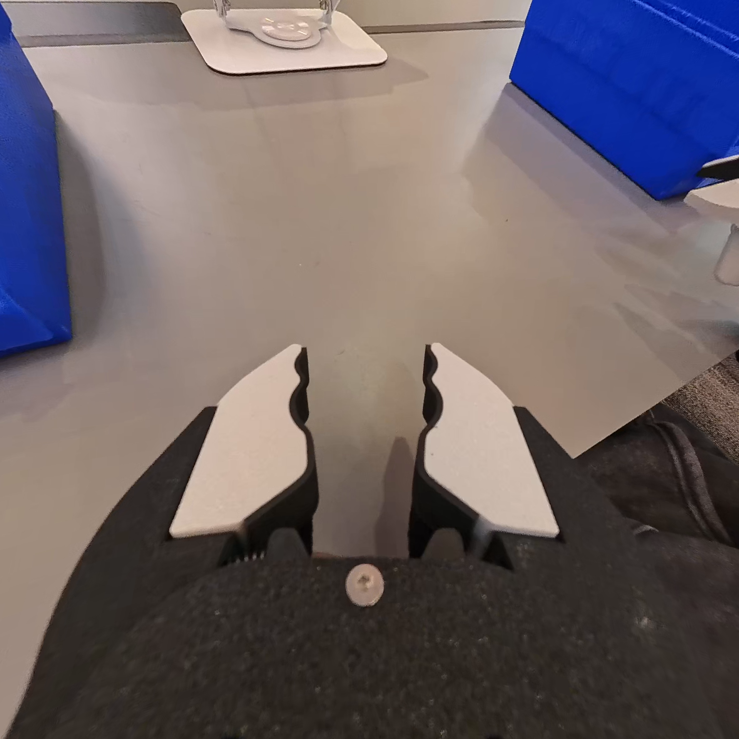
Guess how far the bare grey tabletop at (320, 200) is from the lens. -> 0.265 m.
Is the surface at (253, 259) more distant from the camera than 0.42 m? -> No.
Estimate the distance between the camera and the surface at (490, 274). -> 0.248 m.
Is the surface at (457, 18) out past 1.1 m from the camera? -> No.
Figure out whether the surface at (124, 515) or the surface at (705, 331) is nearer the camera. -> The surface at (124, 515).
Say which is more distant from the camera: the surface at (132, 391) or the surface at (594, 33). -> The surface at (594, 33).
